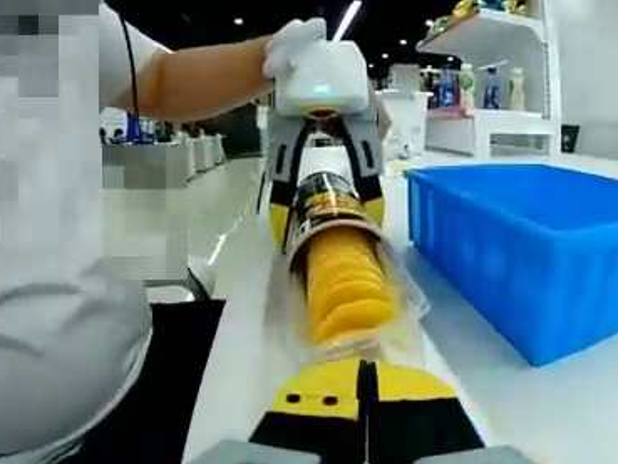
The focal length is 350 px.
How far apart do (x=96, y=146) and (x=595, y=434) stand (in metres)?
0.401

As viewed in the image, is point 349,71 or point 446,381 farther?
point 349,71

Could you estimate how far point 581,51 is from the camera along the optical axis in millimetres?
1844

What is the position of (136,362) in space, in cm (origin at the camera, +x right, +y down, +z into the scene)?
(-15.8, 11.9, 27.5)

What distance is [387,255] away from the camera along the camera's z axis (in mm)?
191

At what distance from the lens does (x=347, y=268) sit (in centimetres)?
16.4

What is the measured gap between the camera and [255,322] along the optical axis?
22.4 centimetres

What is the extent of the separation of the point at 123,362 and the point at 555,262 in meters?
0.305

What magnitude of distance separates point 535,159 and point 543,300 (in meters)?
1.040

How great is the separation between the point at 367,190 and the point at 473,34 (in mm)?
1255

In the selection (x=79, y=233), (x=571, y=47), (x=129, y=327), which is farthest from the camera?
(x=571, y=47)

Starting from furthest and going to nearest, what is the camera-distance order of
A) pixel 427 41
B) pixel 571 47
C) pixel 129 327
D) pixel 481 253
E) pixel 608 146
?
pixel 571 47 > pixel 608 146 > pixel 427 41 > pixel 129 327 > pixel 481 253

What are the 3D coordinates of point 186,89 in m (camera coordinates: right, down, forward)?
(-0.165, -0.176, 0.411)

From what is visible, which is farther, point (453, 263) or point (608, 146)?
point (608, 146)

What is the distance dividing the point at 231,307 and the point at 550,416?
205 mm

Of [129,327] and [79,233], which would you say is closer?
[79,233]

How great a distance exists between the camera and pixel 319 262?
0.181 meters

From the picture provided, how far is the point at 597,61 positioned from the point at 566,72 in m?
0.291

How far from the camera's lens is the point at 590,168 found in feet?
2.370

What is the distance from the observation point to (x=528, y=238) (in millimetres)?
137

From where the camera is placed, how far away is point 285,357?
18.5cm

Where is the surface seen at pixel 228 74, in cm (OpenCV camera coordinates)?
(-10.3, -18.5, 38.9)

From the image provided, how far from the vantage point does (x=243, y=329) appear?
8.55 inches
